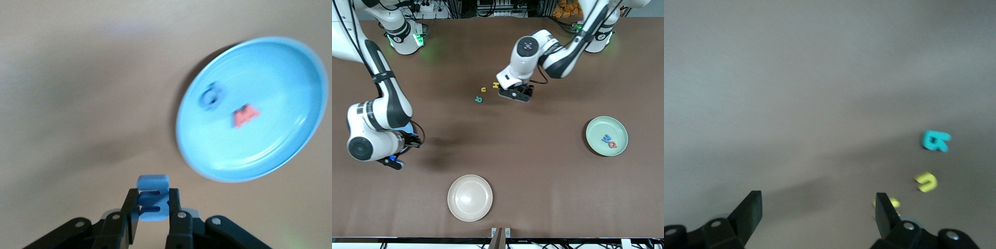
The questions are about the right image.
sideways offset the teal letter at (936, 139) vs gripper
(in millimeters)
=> 153 mm right
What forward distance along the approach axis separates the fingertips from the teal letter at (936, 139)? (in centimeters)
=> 11.2 cm
